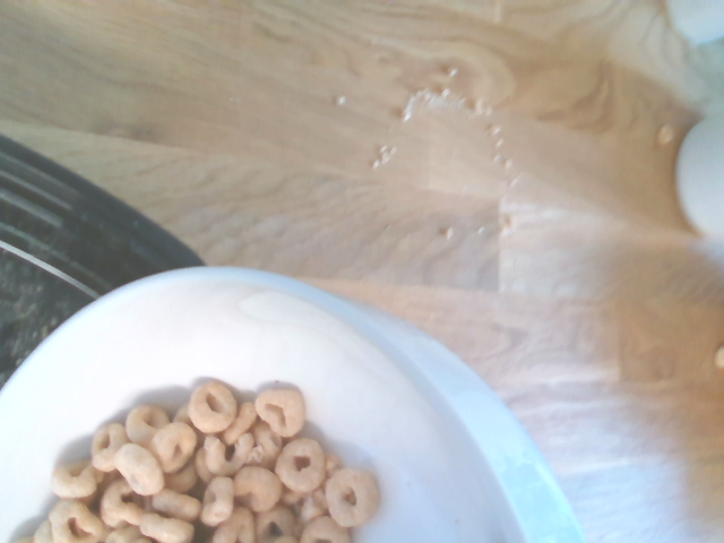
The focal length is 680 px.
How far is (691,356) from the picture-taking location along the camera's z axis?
45.8cm

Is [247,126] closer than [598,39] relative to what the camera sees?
Yes

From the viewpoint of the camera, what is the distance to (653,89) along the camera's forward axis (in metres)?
0.46

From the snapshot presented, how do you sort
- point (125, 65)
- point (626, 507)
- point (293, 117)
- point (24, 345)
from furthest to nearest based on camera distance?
1. point (626, 507)
2. point (293, 117)
3. point (125, 65)
4. point (24, 345)

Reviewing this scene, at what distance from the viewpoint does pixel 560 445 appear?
0.39 m

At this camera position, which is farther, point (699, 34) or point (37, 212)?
point (699, 34)

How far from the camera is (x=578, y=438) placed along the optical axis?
398 mm

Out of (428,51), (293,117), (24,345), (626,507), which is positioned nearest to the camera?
(24,345)

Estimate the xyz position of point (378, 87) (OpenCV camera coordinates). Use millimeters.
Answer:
(7, -89, 343)

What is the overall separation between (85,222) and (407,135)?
18.0 centimetres

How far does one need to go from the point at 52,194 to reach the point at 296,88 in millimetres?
137

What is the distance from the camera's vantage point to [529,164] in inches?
15.49

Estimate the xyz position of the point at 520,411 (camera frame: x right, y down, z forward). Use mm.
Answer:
(86, 80, 376)

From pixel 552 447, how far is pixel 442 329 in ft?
0.33

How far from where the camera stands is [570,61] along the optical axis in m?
0.42

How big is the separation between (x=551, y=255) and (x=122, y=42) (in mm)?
252

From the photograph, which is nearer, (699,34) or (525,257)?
(525,257)

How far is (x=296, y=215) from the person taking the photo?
0.31m

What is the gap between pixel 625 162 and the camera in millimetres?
437

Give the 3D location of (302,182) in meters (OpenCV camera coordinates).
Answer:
(-0.028, -0.038, 0.316)

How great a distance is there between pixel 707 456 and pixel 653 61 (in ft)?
0.87

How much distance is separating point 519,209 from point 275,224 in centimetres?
15.1

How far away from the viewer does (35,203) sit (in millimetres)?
212
